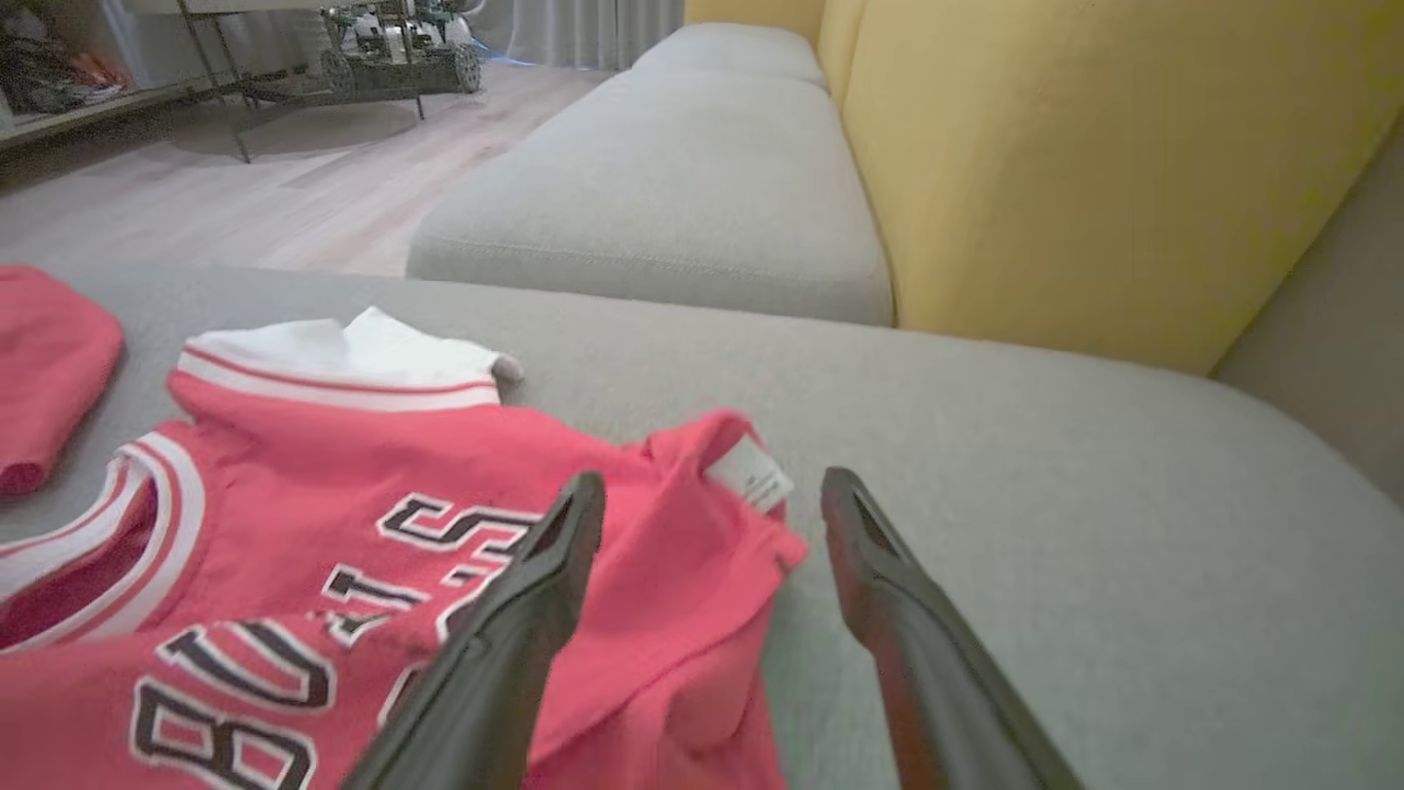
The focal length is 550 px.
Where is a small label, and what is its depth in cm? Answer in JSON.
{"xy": [748, 474], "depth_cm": 22.0}
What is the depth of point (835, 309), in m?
0.580
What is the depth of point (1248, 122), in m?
0.374
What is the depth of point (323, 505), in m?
0.231
